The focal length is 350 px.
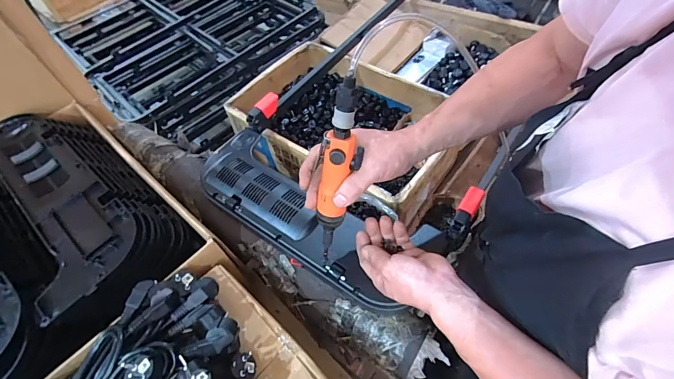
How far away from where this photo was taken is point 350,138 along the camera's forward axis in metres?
0.41

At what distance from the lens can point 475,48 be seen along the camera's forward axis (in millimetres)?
1030

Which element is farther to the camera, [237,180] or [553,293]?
[237,180]

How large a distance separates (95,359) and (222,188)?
318mm

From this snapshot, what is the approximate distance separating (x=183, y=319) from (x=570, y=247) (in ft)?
1.48

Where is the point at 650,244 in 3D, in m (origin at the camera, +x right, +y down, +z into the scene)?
(0.205, 0.036, 0.227)

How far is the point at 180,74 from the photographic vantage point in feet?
6.82

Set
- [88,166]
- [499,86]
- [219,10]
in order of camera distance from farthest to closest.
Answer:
[219,10] > [88,166] > [499,86]

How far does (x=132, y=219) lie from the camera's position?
1.790ft

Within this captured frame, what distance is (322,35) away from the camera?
43.29 inches

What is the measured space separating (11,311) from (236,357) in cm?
30.4

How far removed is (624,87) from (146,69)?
1971mm

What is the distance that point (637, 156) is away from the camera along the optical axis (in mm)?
255

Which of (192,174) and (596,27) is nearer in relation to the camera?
(596,27)

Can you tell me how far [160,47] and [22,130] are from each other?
1.25m

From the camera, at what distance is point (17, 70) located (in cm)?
68.0

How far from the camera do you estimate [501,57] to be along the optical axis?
0.46 metres

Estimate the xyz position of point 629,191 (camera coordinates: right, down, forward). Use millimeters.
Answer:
(208, 1, 248)

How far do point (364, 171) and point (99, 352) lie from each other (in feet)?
1.28

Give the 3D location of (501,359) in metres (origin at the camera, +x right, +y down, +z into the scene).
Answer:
(0.175, 0.180, 0.370)

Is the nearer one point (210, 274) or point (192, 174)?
point (210, 274)

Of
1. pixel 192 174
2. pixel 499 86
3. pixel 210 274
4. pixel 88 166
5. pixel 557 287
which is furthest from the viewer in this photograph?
pixel 192 174

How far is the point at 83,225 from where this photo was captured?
0.54m
